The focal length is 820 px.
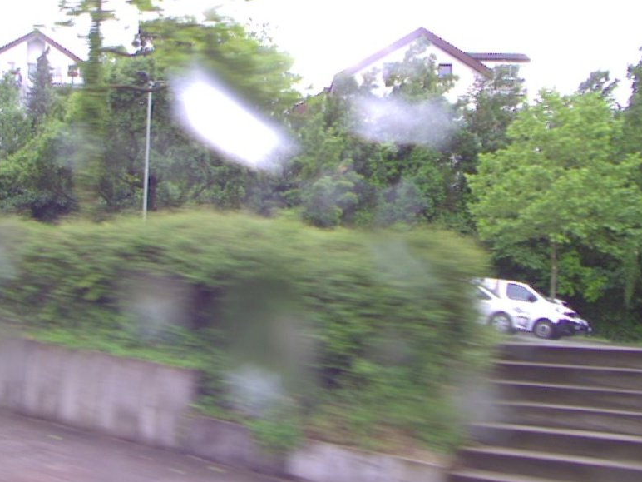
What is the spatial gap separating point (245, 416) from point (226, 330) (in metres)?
0.99

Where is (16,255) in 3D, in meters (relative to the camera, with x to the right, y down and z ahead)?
(-3.42, 0.14, 8.84)

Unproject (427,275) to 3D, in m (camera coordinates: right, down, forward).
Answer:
(0.96, 0.32, 7.88)

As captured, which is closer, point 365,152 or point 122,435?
point 122,435

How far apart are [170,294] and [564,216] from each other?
30.9 m

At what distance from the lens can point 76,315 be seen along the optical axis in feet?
27.3

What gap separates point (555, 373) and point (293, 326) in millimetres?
2493

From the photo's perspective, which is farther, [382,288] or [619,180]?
[619,180]

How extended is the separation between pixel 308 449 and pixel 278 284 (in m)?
1.43

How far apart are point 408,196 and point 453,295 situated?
43891mm

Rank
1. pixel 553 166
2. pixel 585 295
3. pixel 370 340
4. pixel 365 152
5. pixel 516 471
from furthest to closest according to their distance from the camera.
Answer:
pixel 365 152 > pixel 585 295 > pixel 553 166 > pixel 370 340 > pixel 516 471

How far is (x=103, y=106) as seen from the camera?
10231 mm

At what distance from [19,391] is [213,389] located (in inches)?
86.5

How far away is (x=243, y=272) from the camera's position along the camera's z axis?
752 centimetres

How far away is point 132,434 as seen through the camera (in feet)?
24.1

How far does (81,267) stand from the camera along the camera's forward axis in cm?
840

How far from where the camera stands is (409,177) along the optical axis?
2081 inches

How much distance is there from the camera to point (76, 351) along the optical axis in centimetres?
774

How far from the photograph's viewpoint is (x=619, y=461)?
6769mm

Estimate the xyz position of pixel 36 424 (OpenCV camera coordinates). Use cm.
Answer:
(-276, 171, 758)

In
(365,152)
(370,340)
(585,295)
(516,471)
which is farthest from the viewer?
(365,152)

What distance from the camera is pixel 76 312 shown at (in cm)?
833

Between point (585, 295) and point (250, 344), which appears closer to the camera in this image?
point (250, 344)
